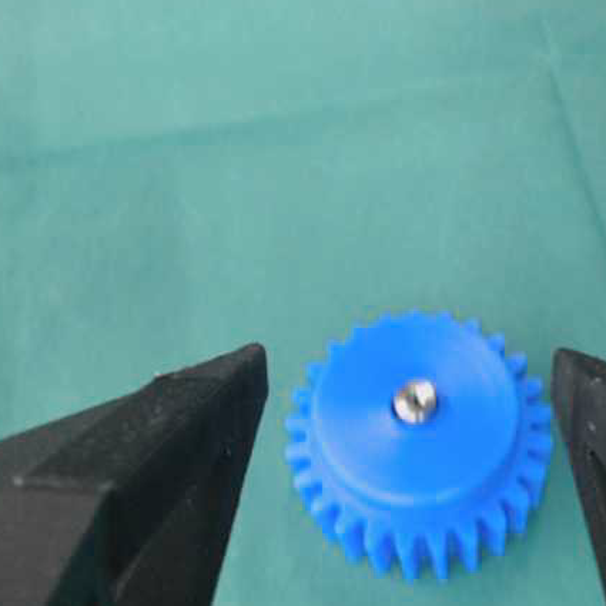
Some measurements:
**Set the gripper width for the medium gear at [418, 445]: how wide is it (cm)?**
8 cm or so.

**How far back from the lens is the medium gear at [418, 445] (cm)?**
Roughly 26 cm from the viewpoint.

